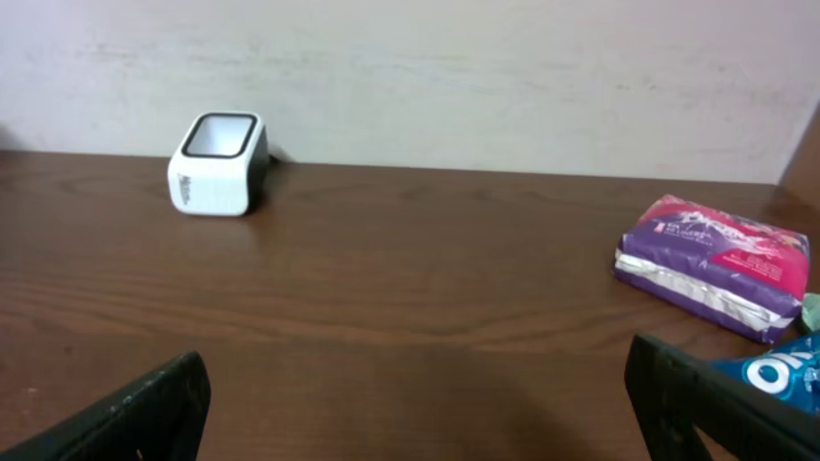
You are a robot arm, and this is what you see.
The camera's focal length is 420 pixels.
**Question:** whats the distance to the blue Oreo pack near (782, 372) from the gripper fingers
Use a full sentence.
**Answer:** Distance from the claw tips to the blue Oreo pack near (782, 372) is estimated at 30.4cm.

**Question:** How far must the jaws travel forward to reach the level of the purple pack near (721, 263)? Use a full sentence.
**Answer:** The purple pack near (721, 263) lies ahead of the gripper tips, along the gripper axis, by 22.5cm.

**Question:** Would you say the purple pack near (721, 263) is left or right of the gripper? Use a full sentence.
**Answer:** The purple pack near (721, 263) is positioned to the gripper's right.

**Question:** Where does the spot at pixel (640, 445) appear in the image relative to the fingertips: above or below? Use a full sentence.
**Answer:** The spot at pixel (640, 445) appears below the fingertips in the image.

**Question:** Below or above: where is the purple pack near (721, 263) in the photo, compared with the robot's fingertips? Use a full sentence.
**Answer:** The purple pack near (721, 263) appears above the robot's fingertips in the photo.

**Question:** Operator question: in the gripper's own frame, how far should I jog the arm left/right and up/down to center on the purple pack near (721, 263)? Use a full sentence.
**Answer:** Aligning the claw with the purple pack near (721, 263) in the tool frame takes 25.7cm right and 9.4cm down.

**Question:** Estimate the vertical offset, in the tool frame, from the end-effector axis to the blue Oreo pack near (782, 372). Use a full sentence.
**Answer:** For the arm to point straight at the blue Oreo pack near (782, 372), its up/down shift in the gripper's frame is 12.4cm down.

